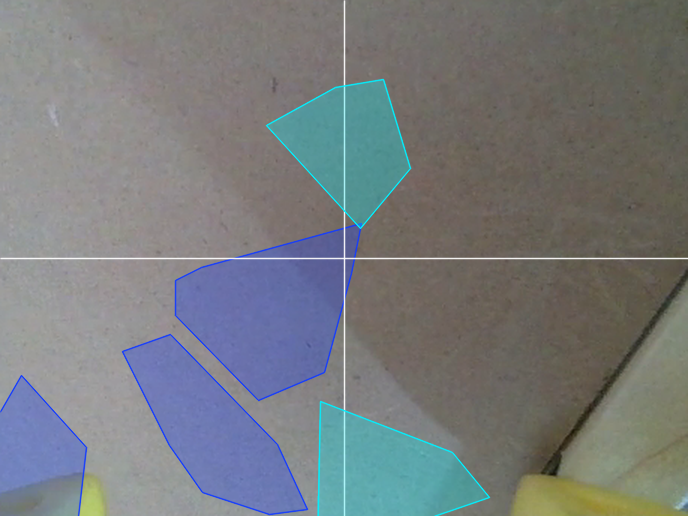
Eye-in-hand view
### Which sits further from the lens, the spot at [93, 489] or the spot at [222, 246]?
The spot at [222, 246].

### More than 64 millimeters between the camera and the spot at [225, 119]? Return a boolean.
True

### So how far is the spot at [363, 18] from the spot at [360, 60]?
6 millimeters.

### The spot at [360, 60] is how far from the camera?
91 millimeters.

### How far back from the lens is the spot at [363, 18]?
89 millimeters.

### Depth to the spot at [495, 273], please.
95 millimeters.

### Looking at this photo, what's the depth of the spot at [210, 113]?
106 millimeters.

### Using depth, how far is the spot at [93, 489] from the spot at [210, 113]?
67 millimeters.

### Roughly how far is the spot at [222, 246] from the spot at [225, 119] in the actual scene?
26 millimeters.

